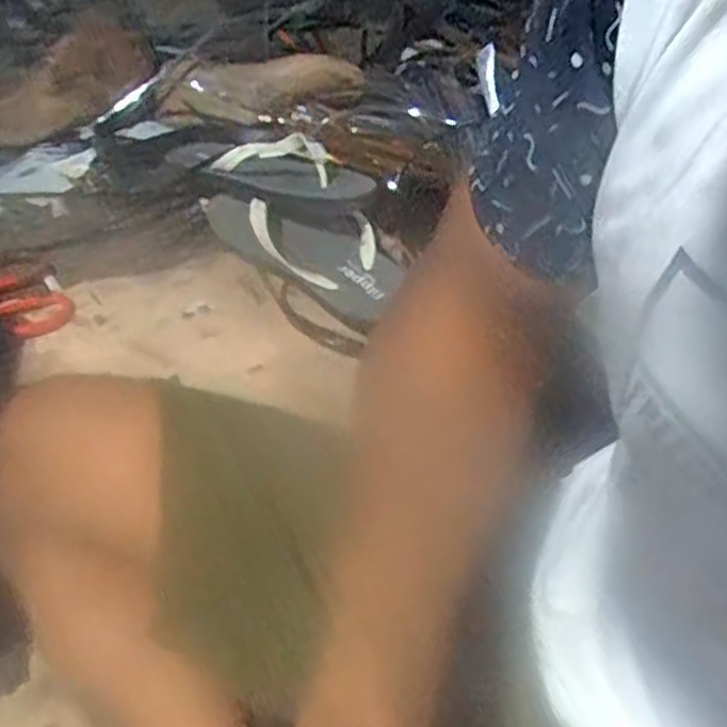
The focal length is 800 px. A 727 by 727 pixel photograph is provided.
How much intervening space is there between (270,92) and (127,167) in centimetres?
18.0

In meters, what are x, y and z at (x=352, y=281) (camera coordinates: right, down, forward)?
(-0.011, -0.076, 0.741)

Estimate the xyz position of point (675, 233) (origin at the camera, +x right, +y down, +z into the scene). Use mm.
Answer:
(90, -38, 235)

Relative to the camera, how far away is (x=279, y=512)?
0.44 meters

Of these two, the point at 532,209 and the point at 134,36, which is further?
the point at 134,36

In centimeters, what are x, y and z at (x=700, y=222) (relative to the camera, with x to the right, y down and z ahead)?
(9.4, -4.0, 22.7)

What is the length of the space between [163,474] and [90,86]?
61.7cm

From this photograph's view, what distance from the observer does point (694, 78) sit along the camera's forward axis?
22.7cm

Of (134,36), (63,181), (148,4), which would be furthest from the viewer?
(148,4)

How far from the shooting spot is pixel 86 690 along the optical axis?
430mm

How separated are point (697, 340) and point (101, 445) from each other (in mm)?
326

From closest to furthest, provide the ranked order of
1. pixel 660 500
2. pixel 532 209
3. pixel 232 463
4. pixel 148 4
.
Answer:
pixel 660 500 → pixel 532 209 → pixel 232 463 → pixel 148 4

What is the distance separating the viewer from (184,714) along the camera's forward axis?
41.8 cm

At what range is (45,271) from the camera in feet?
2.46

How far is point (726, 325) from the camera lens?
22.3 cm

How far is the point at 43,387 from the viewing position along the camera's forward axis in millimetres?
458

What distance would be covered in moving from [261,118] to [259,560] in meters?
0.58

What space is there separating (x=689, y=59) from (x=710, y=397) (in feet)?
0.31

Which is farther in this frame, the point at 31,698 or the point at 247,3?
the point at 247,3

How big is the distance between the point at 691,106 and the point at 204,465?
0.31m

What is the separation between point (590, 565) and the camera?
36.2 cm

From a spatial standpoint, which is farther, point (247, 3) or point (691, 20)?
point (247, 3)

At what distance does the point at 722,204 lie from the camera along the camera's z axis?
0.723 ft
